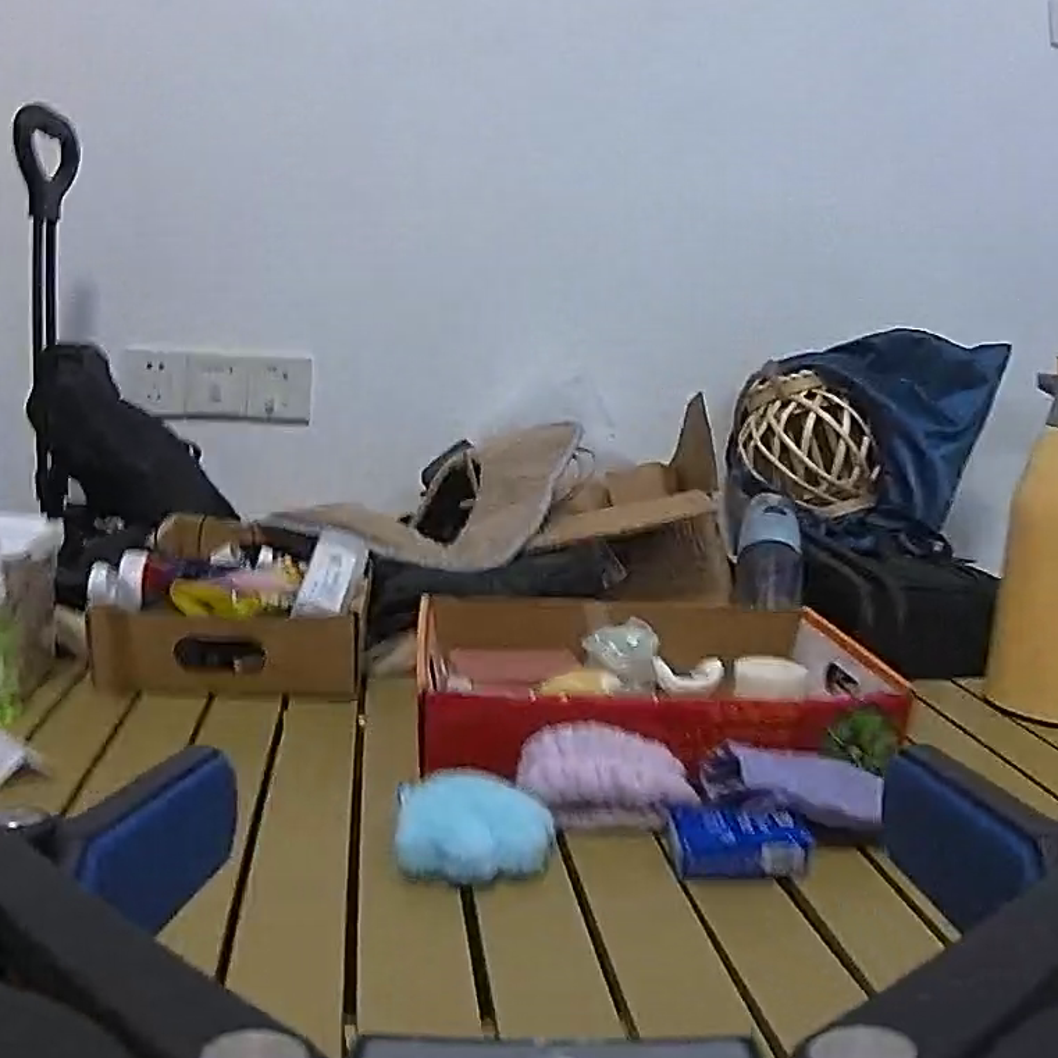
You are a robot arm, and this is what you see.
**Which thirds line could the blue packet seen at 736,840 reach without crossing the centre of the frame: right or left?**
right

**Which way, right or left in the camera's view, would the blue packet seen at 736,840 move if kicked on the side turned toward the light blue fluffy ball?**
right

